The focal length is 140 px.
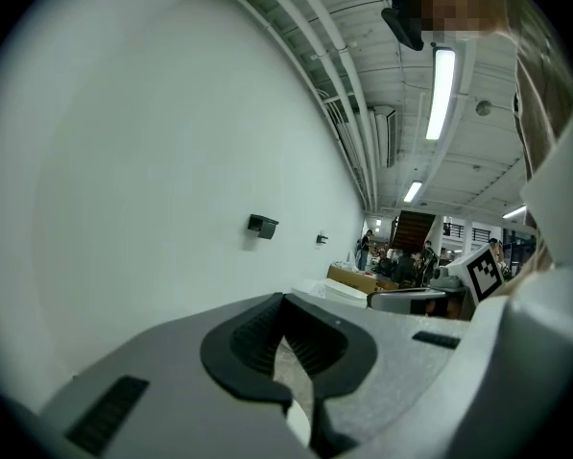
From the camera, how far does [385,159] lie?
2.09 meters

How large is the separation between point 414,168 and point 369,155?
1.26 meters

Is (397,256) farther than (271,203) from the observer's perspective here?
Yes

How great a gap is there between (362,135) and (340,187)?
0.85 m

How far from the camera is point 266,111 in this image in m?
0.82

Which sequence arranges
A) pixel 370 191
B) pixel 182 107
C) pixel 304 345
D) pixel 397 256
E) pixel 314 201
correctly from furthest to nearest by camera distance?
1. pixel 397 256
2. pixel 370 191
3. pixel 314 201
4. pixel 182 107
5. pixel 304 345

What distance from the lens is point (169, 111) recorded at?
0.41m

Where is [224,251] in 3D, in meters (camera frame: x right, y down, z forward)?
(-0.355, 0.125, 0.785)

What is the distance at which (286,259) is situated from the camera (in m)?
1.31

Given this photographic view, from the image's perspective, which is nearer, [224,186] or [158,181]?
[158,181]

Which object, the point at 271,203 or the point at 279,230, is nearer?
the point at 271,203

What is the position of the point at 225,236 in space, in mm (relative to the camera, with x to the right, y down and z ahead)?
(-344, 42, 776)

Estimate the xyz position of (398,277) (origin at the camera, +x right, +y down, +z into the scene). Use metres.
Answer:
(3.365, 1.473, 3.658)

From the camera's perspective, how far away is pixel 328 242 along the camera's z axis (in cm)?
215.9

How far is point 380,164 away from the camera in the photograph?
7.513ft

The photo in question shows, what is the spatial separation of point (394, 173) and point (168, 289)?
12.957 feet

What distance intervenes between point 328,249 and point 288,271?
41.76 inches

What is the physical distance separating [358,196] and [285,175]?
3105 millimetres

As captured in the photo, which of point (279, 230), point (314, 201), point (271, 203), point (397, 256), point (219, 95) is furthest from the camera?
point (397, 256)

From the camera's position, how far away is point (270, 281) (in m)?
1.17

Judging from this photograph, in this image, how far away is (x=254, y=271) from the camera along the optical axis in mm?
1007

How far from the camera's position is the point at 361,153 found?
193.4 centimetres

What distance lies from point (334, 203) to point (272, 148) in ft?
4.68
